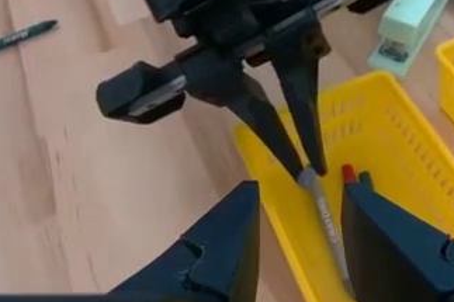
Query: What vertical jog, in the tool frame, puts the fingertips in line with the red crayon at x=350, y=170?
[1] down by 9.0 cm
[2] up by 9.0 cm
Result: 1
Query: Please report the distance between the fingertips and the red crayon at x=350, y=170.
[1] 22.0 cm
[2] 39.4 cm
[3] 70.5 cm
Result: 1
